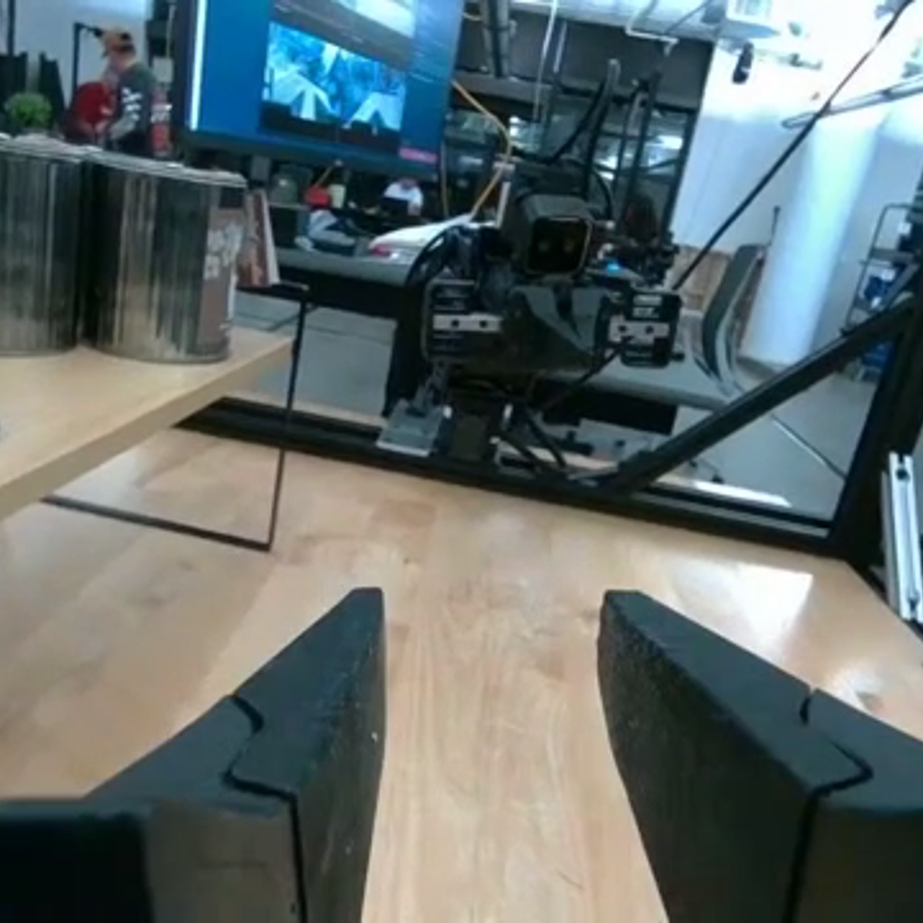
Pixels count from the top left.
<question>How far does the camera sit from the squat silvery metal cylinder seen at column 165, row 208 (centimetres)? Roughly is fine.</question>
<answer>38 centimetres</answer>
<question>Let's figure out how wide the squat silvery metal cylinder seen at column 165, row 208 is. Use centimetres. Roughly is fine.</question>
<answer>7 centimetres</answer>
